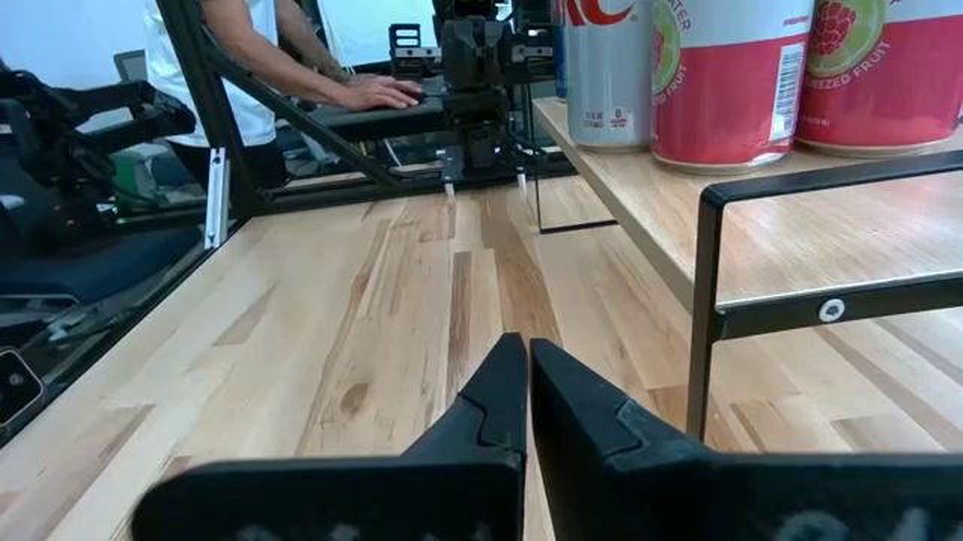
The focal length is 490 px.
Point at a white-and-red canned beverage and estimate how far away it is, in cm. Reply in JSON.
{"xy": [730, 42], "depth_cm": 20.0}
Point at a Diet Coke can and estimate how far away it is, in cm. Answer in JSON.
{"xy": [607, 23], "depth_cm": 24.4}
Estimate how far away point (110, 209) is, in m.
0.775
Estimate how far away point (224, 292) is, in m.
0.526
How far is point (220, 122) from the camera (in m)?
0.681
